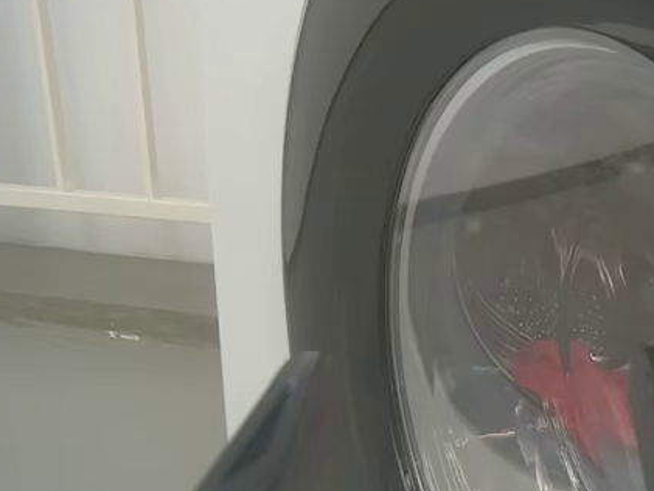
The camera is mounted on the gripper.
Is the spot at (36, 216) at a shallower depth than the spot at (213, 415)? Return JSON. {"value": false}
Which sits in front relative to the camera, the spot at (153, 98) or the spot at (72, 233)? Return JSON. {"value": "spot at (153, 98)"}
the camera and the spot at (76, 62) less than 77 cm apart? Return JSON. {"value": false}
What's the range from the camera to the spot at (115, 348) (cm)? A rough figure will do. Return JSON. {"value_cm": 151}
